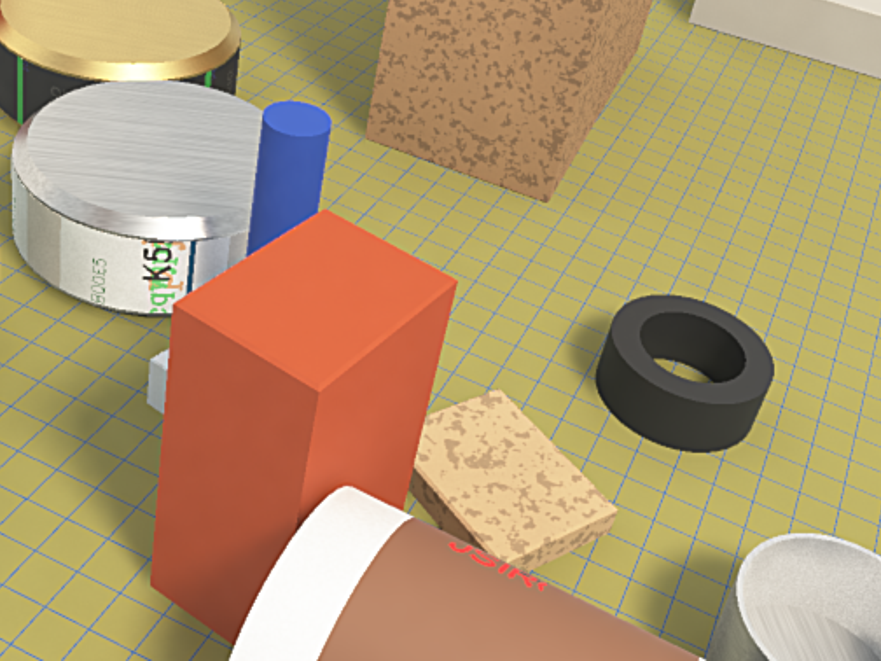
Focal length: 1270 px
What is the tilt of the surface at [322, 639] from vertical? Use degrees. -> around 50 deg
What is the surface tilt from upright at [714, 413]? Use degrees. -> around 1 deg
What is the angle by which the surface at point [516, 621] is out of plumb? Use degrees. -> around 89 deg
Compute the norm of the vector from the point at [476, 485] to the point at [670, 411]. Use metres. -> around 0.07 metres
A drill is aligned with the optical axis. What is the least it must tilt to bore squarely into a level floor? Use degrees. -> around 52 deg
